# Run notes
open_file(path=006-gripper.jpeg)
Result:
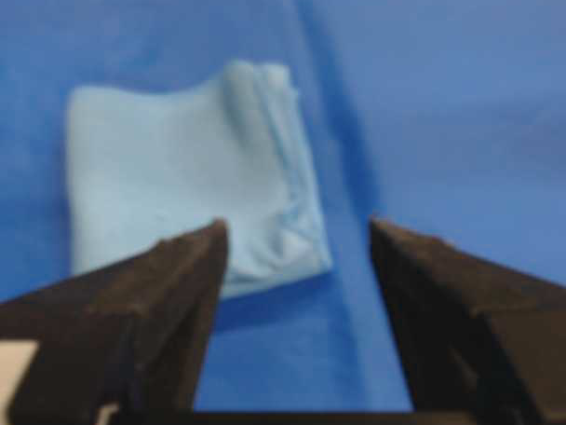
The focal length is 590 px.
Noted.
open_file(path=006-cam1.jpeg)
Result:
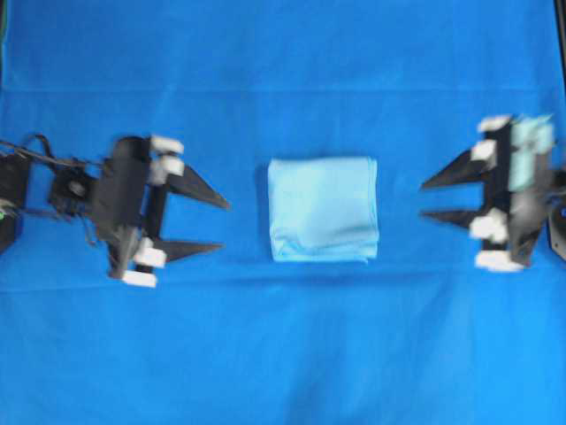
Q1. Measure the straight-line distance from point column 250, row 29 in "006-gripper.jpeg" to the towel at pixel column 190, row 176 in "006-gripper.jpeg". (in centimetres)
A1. About 13.4 centimeters.

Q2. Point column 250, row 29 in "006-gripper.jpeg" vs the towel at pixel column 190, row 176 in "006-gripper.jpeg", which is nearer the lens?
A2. The towel at pixel column 190, row 176 in "006-gripper.jpeg".

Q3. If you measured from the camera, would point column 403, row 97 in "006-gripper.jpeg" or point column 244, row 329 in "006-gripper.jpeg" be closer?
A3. Point column 244, row 329 in "006-gripper.jpeg".

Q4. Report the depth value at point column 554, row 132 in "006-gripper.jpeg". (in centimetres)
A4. About 36.2 centimeters.

